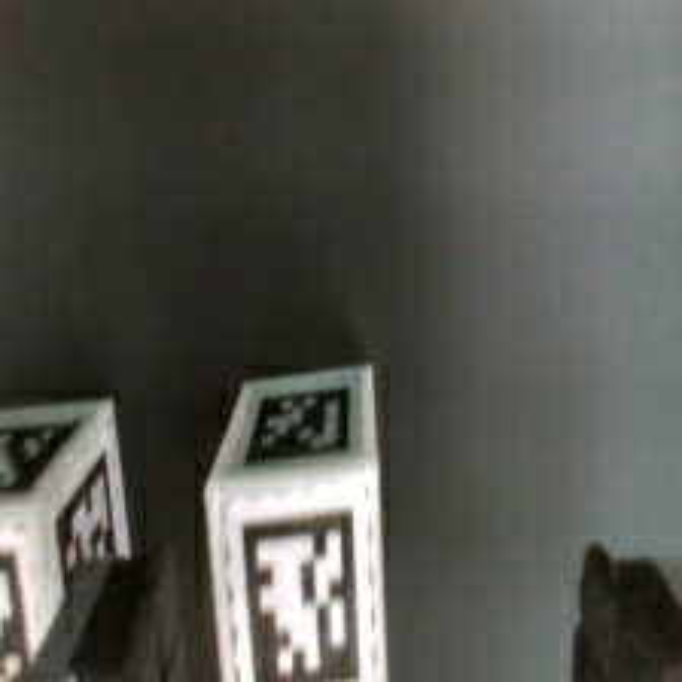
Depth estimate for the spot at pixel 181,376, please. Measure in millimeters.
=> approx. 114 millimeters
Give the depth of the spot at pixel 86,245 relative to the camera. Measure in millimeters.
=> approx. 109 millimeters
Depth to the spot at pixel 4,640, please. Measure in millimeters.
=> approx. 91 millimeters
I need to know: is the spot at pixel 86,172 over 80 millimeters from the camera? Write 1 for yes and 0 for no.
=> 1
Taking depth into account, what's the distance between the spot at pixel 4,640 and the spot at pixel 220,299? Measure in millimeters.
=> approx. 55 millimeters
